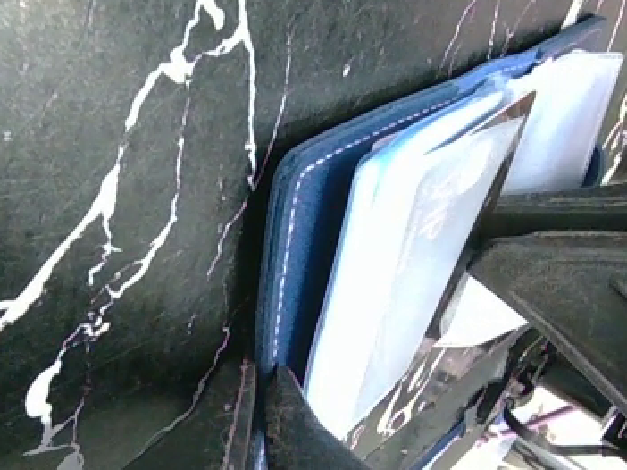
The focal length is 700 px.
Find the distance between the holder at (299, 243) and the camera.
=> About 12.5 cm
Find the distance between the surface at (601, 415) and the camera.
=> About 49.5 cm
Find the distance between the surface at (213, 190) and the camera.
=> About 11.0 cm
Find the distance between the surface at (533, 202) and the camera.
=> About 19.7 cm
